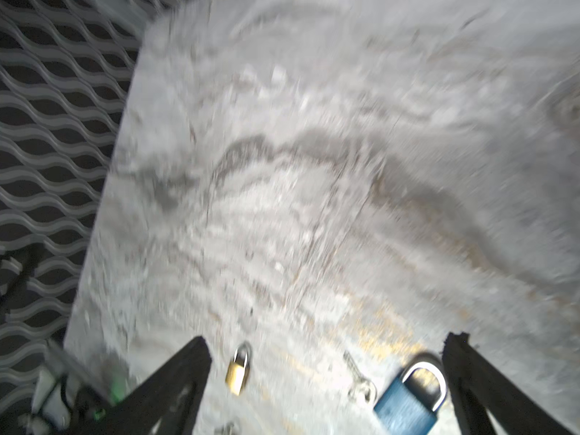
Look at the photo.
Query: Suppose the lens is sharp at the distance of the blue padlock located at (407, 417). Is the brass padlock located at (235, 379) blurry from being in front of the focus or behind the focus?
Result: behind the focus
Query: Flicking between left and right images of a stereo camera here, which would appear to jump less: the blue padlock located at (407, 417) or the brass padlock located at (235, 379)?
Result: the brass padlock
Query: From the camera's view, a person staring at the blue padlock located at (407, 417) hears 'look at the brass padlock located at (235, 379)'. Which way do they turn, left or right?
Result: left
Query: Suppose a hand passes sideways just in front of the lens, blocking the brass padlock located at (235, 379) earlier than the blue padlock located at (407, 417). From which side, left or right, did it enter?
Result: left
